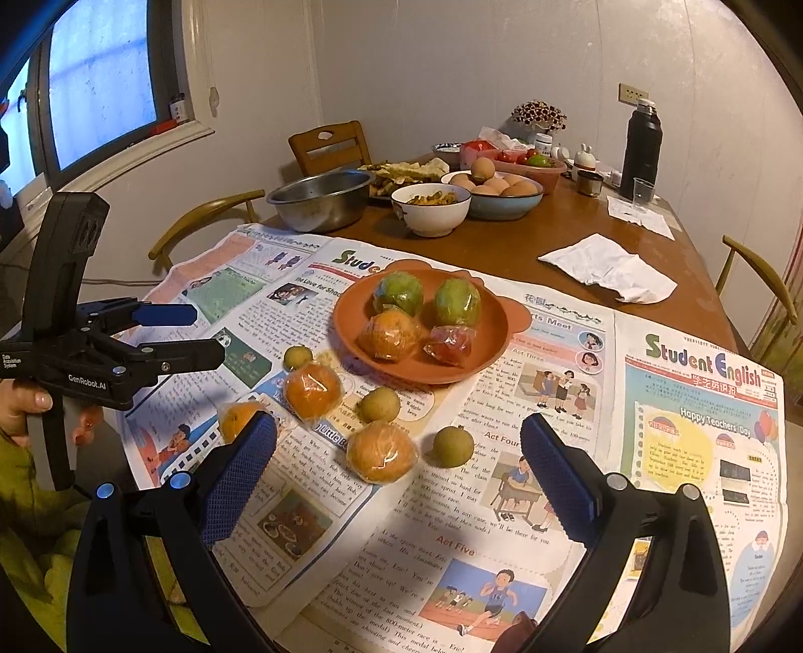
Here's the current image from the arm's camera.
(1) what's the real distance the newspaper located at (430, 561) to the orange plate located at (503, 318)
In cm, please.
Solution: Around 19.0cm.
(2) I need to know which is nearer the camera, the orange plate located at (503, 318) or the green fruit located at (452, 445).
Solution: That's the green fruit.
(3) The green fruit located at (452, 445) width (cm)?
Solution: Around 2.5cm across.
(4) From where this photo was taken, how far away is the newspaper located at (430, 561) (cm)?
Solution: I'd say 13.5cm.
